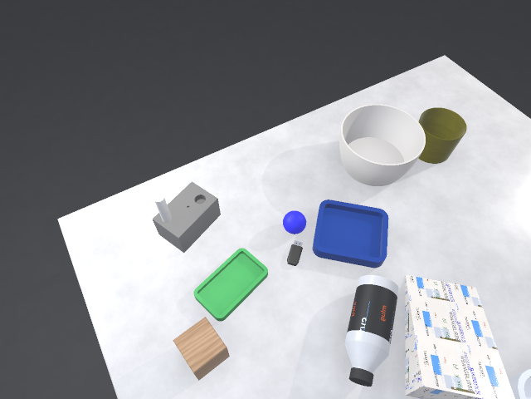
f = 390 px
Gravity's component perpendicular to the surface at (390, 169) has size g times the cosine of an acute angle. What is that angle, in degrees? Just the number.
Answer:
87
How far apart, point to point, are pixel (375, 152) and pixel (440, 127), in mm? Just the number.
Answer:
142
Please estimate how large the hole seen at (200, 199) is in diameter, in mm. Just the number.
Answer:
19
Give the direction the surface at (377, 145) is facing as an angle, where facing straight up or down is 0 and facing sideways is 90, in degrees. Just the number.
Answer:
0
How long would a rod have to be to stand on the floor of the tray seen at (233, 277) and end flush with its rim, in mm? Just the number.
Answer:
8
